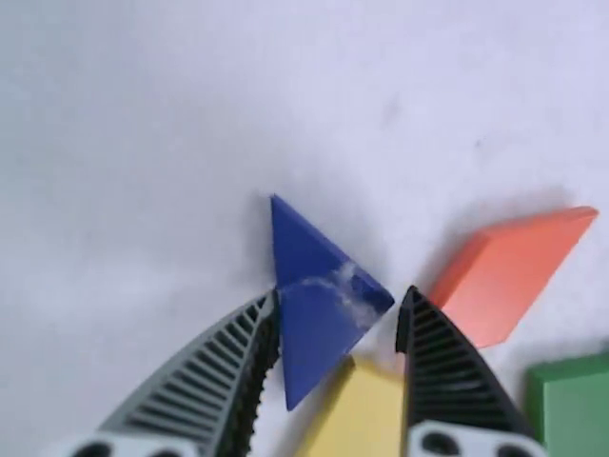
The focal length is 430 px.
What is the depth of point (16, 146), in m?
0.12
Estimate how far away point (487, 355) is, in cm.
13.8
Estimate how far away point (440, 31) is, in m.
0.12
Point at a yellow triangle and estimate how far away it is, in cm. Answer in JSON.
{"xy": [358, 414], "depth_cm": 13.1}
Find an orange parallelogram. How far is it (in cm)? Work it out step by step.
Pixel: (504, 270)
Edge pixels: (475, 232), (545, 285)
Apparent size = √((545 - 475)² + (285 - 232)²) = 88 px
Real size ≈ 2.5 cm
Distance = focal length × real size / apparent size = 430 × 2.5 / 88 = 12.2 cm
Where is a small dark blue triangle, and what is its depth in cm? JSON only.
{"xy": [318, 305], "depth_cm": 11.9}
